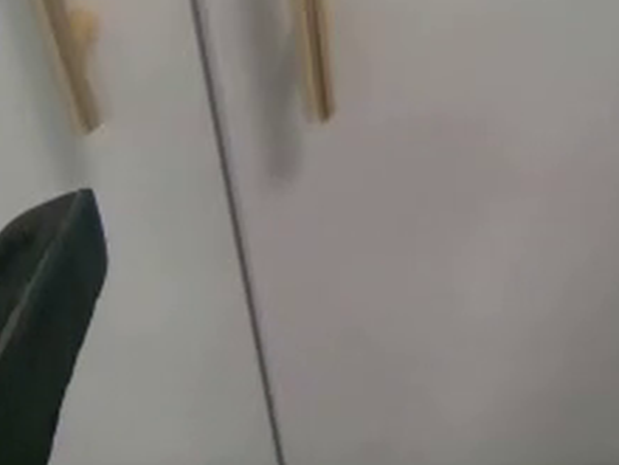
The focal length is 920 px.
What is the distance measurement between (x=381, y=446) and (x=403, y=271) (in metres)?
0.121

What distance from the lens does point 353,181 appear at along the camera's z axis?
34.9 centimetres

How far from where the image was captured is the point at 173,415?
43.6cm

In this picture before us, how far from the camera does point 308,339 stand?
405mm

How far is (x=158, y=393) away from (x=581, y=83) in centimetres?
23.4

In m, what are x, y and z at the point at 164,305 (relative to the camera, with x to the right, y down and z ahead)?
(-0.060, 0.031, 0.388)

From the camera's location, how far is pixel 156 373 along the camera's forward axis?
41.5 centimetres

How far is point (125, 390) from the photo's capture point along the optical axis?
1.386 feet

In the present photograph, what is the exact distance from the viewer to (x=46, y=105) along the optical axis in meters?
0.324

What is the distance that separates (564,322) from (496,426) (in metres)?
0.077

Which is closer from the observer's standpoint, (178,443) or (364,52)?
(364,52)

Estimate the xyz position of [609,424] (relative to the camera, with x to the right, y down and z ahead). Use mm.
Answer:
(154, 99, 454)

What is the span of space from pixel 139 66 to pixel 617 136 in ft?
0.580

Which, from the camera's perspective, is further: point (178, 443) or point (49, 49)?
point (178, 443)

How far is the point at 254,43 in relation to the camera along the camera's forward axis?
31.0 cm

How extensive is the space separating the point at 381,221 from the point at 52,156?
12.6 cm

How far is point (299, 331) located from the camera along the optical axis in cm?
40.0

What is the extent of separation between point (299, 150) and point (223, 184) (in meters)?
0.033

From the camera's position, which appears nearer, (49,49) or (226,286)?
(49,49)

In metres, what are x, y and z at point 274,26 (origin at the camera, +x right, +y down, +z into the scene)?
(-0.011, -0.068, 0.307)

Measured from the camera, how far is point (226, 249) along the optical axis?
36.9 centimetres
